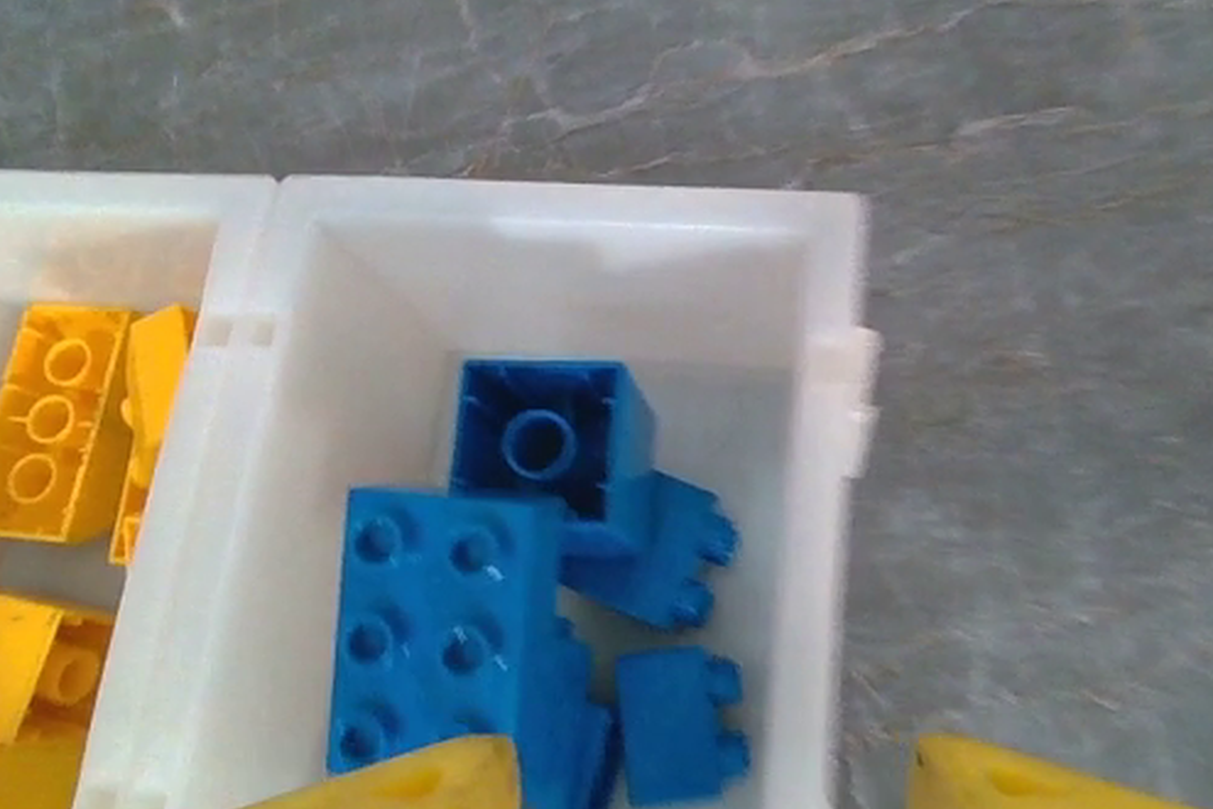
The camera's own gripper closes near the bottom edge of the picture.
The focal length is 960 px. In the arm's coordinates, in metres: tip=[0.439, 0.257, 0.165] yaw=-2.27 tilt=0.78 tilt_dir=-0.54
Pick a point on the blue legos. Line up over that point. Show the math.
Blue legos: pixel (447, 604)
Where the gripper would land: (776, 762)
Gap right in the picture ≈ -0.052 m
Gap up in the picture ≈ 0.024 m
Picture right, in the arm's axes = (cos(yaw), sin(yaw)) = (cos(-2.27), sin(-2.27)) = (-0.644, -0.765)
Picture up, in the arm's axes = (-sin(yaw), cos(yaw)) = (0.765, -0.644)
Move = gap right × picture right + gap up × picture up = -0.052 × (-0.644, -0.765) + 0.024 × (0.765, -0.644) = (0.052, 0.024) m
Goal = tip + move = (0.439, 0.257) + (0.052, 0.024) = (0.491, 0.281) m
Length of the move = √(0.052² + 0.024²) = 0.057 m
Already lined up (within 0.02 m)? 0.057 ≥ 0.02, so no
